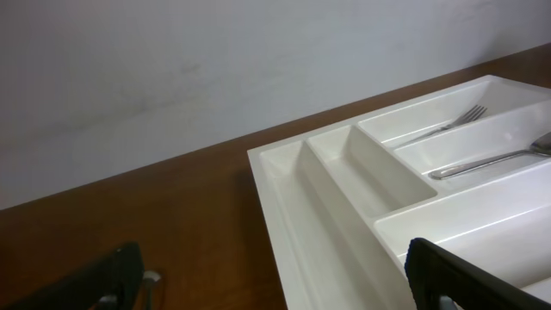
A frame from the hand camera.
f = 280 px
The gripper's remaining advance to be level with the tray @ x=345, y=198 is 0.173 meters.
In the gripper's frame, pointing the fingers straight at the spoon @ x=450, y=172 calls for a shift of 0.228 meters right and 0.108 meters down.
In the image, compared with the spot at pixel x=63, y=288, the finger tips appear higher.
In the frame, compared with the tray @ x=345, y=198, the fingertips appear lower.
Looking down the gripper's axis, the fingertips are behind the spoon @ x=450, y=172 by 0.247 meters.
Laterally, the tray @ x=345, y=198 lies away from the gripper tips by 0.073 meters right.
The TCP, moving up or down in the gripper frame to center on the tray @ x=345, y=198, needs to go 0.097 meters down.
